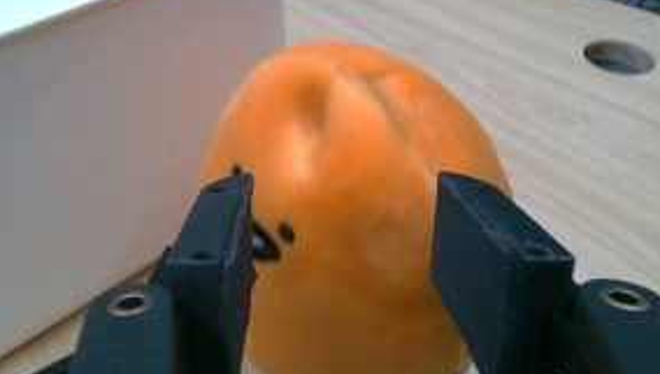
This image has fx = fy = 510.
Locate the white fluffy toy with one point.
not in view
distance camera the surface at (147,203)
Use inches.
about 9.0 inches
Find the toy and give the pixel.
(356,247)
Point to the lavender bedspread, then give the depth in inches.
not in frame
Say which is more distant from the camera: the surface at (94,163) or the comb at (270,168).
comb not found
